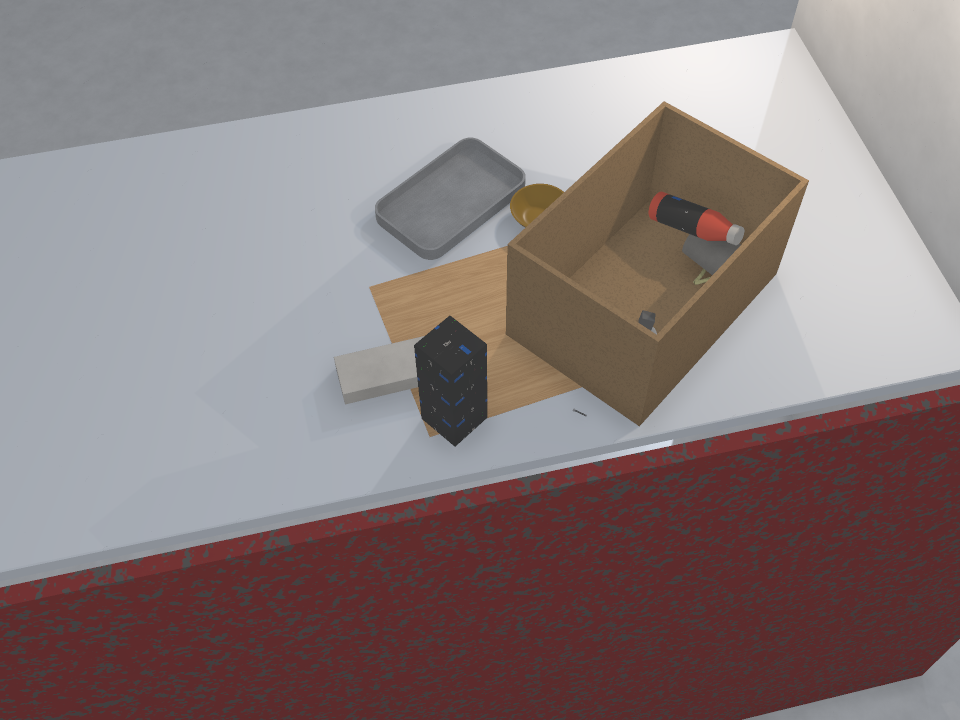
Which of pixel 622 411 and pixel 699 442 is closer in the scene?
pixel 699 442

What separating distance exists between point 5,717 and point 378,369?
2.238 ft

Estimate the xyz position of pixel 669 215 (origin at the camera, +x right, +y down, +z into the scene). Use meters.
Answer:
(0.302, -0.230, 1.727)

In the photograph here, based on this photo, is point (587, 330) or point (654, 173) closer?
point (587, 330)

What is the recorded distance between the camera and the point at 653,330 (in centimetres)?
166.6

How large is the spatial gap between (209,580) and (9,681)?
285mm

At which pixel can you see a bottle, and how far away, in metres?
(693, 219), 1.701 metres

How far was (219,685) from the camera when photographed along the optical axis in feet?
4.348

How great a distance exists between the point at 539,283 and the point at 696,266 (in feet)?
1.199

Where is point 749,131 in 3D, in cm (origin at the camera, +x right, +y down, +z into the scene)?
(48.7, -41.3, 196.1)

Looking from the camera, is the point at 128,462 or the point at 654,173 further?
the point at 654,173

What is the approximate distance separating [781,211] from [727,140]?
0.499ft

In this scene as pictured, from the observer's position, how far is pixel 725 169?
1.685 metres

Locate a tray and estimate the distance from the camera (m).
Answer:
[449, 198], 1.872 m

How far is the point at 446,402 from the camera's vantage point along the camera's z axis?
151.3 centimetres

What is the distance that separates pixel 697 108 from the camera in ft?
6.547

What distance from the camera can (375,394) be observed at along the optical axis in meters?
1.643

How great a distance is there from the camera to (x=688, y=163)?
5.687 feet

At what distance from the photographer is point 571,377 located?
65.37 inches
